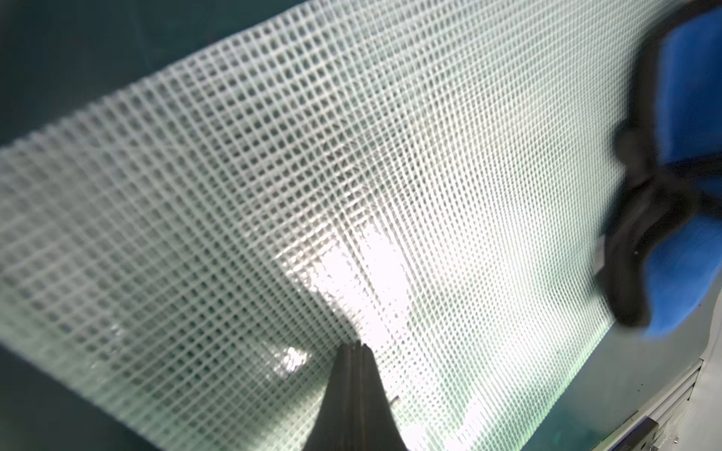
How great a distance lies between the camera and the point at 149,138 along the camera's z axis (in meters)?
0.060

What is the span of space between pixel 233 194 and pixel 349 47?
1.98 inches

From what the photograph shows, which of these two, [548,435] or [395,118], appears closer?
[395,118]

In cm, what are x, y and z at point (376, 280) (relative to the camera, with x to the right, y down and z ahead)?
(0.7, 2.1, 9.4)

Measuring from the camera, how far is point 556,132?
0.364ft

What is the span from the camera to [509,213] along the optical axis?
11.1 centimetres

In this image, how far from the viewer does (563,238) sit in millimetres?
132

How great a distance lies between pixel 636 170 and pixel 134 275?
222 mm

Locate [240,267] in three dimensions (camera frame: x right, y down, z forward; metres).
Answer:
(-0.035, 0.013, 0.074)

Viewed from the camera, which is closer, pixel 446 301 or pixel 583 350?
pixel 446 301

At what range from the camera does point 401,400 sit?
11.2 centimetres

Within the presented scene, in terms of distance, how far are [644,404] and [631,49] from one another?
14.02 inches

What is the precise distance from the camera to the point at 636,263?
5.84 inches

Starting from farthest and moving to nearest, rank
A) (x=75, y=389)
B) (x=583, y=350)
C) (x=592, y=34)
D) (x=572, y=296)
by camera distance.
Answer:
(x=583, y=350)
(x=572, y=296)
(x=592, y=34)
(x=75, y=389)

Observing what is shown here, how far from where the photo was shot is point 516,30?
9.0 cm

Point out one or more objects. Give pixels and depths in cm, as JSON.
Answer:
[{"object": "bag", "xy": [312, 187], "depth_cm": 7.7}]

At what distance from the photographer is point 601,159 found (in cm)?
12.9

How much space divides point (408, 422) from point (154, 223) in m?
0.125
